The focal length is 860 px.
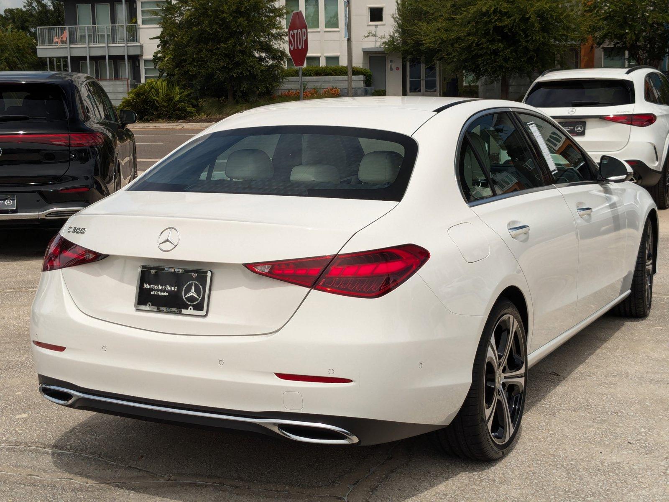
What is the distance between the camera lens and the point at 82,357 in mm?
3246

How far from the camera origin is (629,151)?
33.6 ft

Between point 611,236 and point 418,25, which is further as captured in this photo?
point 418,25

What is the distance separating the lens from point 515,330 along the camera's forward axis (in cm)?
376

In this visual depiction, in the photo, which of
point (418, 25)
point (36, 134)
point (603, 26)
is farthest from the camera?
point (418, 25)

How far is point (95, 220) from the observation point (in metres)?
3.39

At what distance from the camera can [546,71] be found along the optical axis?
11266mm

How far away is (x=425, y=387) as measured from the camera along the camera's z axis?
3.08 metres

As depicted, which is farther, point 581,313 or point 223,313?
point 581,313

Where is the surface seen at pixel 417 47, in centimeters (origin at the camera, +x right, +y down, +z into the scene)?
(425, -1047, 4428)

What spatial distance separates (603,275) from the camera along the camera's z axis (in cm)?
495

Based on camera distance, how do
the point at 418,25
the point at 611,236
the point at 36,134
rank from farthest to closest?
1. the point at 418,25
2. the point at 36,134
3. the point at 611,236

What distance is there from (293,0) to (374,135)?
45579 millimetres

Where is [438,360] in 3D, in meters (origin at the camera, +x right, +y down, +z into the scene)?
(0.38, 0.40, 3.12)

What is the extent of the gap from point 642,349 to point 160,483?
3.19 m

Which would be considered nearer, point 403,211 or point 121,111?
point 403,211

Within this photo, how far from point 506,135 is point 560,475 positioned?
5.65ft

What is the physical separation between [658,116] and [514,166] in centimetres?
702

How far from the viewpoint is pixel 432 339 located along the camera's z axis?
3.07 m

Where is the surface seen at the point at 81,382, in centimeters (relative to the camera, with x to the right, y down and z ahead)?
(-96, 50, 328)

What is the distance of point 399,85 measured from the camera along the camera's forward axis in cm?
4834

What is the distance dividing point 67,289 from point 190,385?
70 centimetres

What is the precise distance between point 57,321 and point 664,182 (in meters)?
9.45
